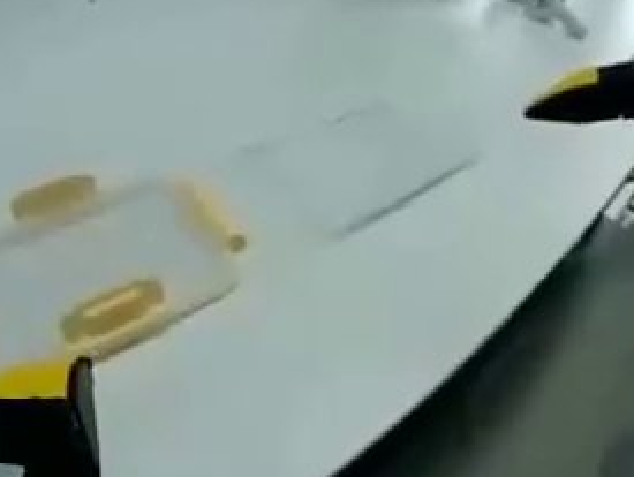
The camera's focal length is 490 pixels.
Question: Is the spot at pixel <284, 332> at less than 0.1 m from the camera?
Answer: No.

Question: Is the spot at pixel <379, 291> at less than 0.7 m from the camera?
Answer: Yes.

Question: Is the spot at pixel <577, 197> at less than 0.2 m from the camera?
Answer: No.

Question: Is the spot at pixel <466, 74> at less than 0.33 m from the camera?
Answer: No.

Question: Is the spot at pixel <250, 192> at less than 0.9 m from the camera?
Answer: Yes.

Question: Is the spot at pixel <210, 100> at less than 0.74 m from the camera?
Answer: Yes.

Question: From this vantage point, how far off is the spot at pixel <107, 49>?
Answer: Approximately 0.467 m.

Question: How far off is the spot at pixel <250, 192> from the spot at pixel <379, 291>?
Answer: roughly 0.119 m

